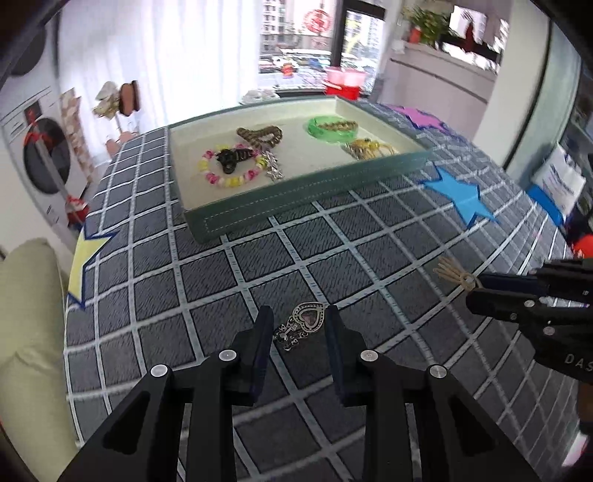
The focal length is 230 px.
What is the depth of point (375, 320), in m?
0.139
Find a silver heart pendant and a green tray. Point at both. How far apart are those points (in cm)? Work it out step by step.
Silver heart pendant: at (310, 319), depth ≈ 13.6 cm
Green tray: at (297, 193), depth ≈ 18.1 cm
Gap in the image plane ≈ 9.0 cm
Depth gap = 18.1 − 13.6 = 4.5 cm
Distance = √(gap in the image plane² + depth gap²) = √(9.0² + 4.5²) = 10.1 cm
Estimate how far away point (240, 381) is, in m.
0.068
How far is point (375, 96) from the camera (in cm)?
168.9
